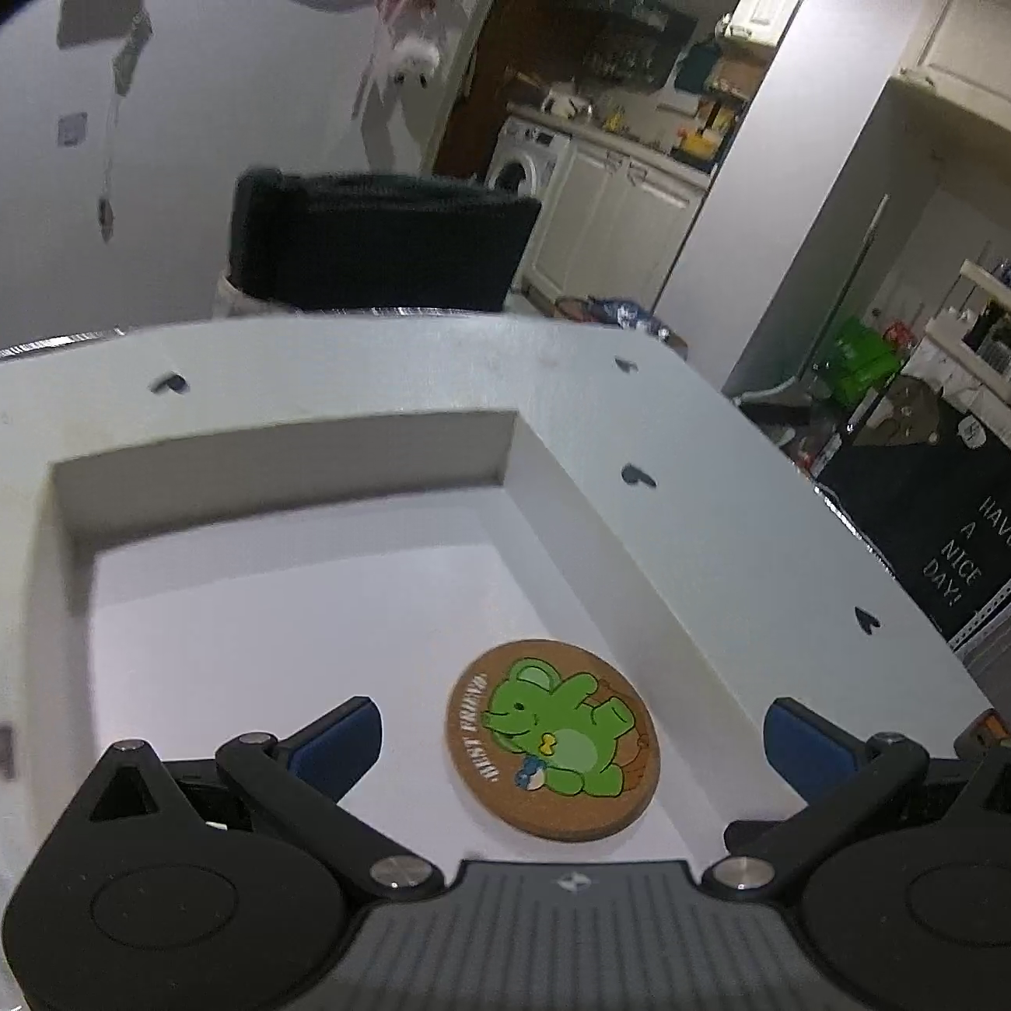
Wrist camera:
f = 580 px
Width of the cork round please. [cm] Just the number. 9.8
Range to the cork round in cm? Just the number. 24.1
